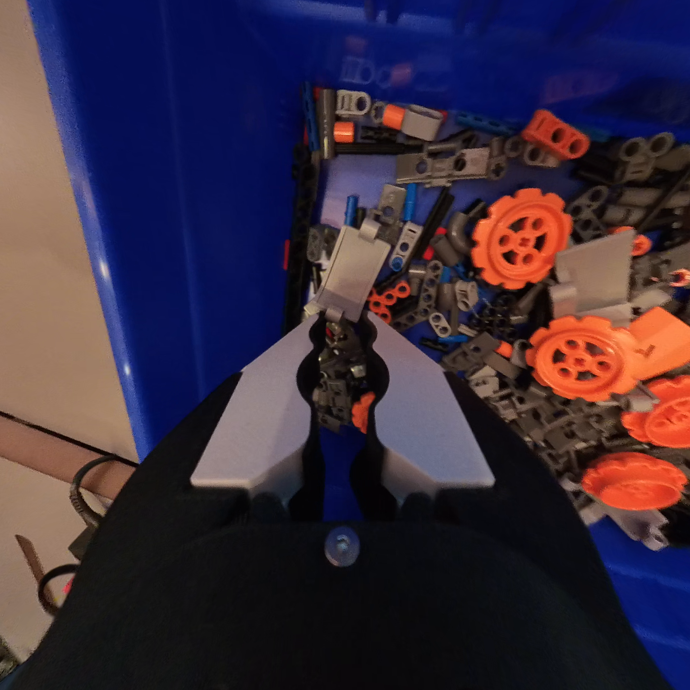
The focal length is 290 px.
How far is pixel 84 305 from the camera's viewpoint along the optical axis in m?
0.206

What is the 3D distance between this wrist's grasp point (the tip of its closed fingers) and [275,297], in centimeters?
4.0

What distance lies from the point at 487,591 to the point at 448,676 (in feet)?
0.040

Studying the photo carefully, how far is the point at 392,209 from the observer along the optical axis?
0.466 feet

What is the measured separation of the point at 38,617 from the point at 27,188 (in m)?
0.673

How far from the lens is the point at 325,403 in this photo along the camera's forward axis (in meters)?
0.195

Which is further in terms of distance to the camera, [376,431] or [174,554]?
[376,431]

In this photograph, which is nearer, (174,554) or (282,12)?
(174,554)

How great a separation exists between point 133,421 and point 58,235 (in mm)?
175

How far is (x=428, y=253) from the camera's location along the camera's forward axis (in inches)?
5.71

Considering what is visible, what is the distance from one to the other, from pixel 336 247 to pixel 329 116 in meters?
0.053

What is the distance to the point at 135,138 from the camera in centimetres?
6.7

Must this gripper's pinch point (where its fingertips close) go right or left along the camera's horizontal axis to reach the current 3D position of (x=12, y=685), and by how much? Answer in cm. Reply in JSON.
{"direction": "left", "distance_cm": 4.5}

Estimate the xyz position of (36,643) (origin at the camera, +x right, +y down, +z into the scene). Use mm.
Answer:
(-574, 555, 539)

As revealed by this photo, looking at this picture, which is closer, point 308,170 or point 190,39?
point 190,39

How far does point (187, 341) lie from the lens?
0.337ft

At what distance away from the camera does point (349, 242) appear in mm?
138

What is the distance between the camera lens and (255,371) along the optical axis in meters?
0.094

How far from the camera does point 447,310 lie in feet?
0.500

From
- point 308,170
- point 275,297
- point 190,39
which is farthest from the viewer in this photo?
point 275,297

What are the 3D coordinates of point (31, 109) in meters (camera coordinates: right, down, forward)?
(-0.167, -0.125, 0.154)

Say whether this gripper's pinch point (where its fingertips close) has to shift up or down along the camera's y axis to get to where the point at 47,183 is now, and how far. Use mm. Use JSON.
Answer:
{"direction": "up", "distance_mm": 80}

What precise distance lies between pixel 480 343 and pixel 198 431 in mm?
137

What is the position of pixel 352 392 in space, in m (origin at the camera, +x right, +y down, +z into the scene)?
(0.004, 0.031, 0.184)

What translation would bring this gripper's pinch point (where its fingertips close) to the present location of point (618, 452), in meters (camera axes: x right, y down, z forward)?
(0.143, 0.072, 0.000)

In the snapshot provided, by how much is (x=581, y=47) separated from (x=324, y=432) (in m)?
0.200

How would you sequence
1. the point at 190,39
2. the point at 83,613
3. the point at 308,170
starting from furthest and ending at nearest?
the point at 308,170, the point at 190,39, the point at 83,613
